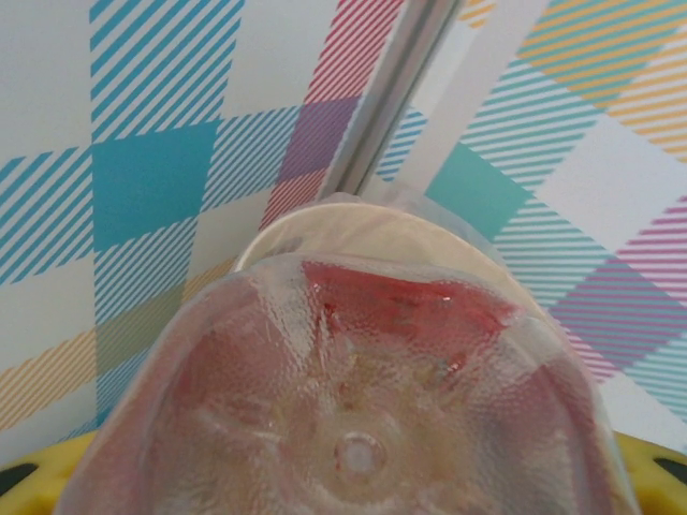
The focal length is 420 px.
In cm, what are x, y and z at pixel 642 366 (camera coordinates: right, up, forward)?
(28.8, -10.2, 39.4)

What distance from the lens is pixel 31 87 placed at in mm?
178

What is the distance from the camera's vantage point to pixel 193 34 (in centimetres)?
22.2

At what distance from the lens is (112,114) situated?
0.217 metres

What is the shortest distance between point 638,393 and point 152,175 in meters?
0.470

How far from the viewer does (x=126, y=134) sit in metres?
0.233

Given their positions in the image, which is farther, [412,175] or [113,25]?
[412,175]

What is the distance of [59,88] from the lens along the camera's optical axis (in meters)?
0.188

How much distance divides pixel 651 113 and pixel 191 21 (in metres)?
0.332

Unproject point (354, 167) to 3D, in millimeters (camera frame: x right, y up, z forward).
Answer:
(19, 101, 470)

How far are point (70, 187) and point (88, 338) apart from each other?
163mm

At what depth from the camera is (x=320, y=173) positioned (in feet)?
1.518

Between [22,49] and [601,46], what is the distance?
37.2 cm

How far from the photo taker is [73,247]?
0.854ft

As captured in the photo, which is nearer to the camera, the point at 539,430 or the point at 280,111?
the point at 539,430

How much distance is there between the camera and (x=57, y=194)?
22.5 centimetres

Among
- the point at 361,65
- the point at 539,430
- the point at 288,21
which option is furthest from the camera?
the point at 361,65

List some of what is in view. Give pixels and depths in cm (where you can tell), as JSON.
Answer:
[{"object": "clear bottle", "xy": [353, 429]}, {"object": "metal post", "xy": [388, 98], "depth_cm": 41.3}, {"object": "plaid wall", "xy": [150, 182], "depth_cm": 27.5}]
